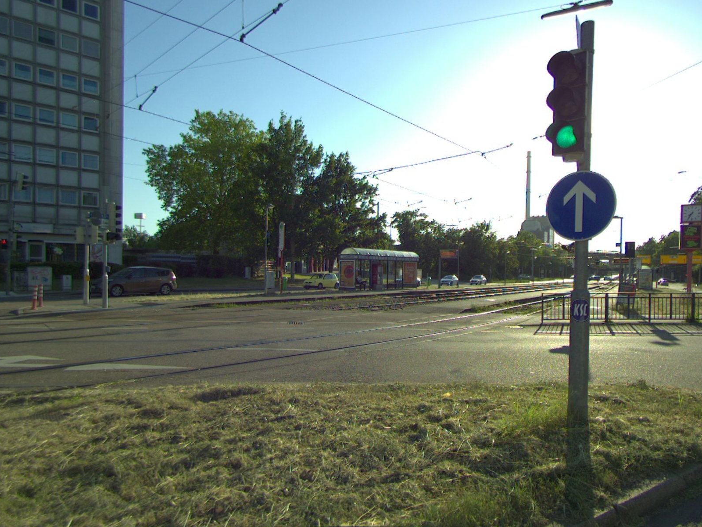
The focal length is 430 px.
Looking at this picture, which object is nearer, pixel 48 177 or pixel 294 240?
pixel 48 177

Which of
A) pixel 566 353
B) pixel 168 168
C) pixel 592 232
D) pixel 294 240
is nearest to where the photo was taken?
pixel 592 232

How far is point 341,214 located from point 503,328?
39473 millimetres

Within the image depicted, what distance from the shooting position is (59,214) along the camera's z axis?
34324mm

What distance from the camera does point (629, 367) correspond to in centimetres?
685

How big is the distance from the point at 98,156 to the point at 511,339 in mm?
37176

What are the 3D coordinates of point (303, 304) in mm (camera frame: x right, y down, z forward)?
(-2025, 1662, 18375)

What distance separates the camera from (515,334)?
10.6m

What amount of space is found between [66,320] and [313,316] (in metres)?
6.84

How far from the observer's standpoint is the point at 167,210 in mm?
47442

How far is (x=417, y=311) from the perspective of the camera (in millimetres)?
16070

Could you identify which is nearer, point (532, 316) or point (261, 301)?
point (532, 316)

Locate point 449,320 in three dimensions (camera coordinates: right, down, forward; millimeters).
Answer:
(3085, 1718, 13421)

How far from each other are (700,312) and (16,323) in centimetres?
2249

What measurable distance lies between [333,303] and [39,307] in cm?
1061

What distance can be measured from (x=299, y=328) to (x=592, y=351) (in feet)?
21.7

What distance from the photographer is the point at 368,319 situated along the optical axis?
13.2 m

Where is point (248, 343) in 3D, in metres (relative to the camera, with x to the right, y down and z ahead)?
(-2.09, 1.57, 8.87)

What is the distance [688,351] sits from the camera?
27.8 ft

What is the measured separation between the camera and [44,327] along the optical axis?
10676 millimetres

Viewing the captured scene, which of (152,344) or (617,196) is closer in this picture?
(617,196)

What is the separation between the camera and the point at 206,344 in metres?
8.68

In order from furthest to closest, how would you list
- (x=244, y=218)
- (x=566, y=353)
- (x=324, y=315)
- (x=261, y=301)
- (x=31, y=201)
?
(x=244, y=218), (x=31, y=201), (x=261, y=301), (x=324, y=315), (x=566, y=353)
